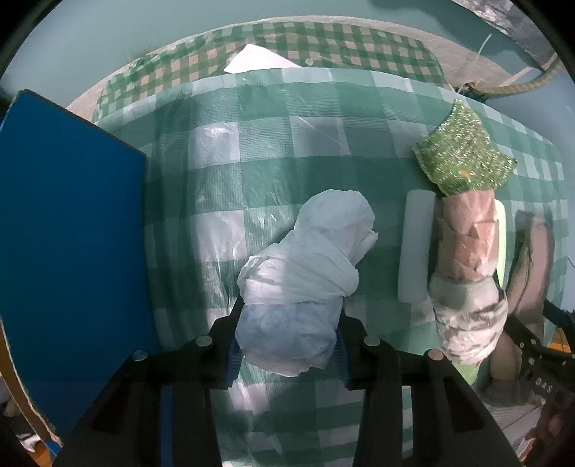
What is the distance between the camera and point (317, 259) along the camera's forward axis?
88 millimetres

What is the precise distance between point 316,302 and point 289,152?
0.09 meters

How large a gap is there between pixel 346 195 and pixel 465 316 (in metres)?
0.10

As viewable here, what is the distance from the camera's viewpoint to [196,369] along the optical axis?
61 mm

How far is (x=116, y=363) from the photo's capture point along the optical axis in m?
0.08

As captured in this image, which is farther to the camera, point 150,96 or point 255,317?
point 150,96

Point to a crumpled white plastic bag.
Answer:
(313,269)

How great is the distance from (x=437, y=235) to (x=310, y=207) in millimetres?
86

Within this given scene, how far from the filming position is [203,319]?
128mm

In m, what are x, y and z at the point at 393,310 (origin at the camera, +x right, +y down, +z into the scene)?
(0.071, 0.046, 0.129)

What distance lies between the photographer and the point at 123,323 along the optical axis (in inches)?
3.63

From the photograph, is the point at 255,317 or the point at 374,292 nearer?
the point at 255,317

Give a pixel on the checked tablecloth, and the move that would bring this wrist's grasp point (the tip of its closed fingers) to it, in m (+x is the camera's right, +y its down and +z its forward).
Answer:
(316, 104), offset (0.020, -0.126, -0.005)

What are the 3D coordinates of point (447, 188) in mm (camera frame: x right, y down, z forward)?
(110, -36, 117)

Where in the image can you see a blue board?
(68, 230)

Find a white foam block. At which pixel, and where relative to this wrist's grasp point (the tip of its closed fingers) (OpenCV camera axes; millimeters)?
(417,248), offset (80, -31, -13)

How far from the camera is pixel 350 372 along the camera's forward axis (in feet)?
0.21

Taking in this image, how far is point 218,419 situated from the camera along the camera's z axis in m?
0.13

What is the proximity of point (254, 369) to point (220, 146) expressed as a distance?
147mm

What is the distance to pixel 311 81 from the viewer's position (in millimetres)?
125
